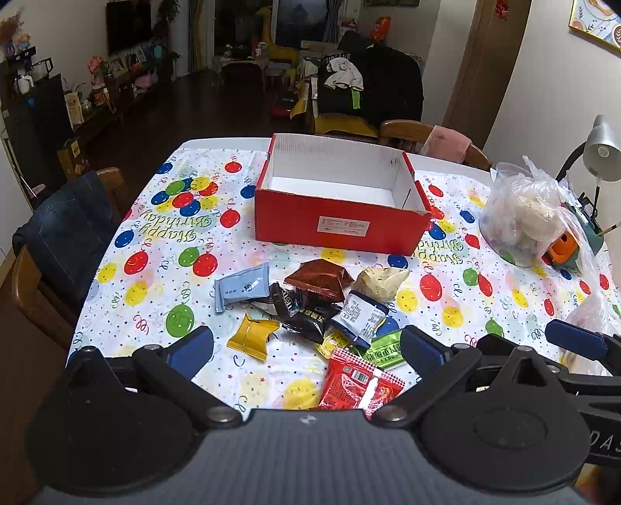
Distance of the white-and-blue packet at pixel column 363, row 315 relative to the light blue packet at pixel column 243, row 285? roughly 17.1 cm
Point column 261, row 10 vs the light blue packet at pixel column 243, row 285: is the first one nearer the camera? no
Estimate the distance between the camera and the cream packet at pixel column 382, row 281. roughly 39.5 cm
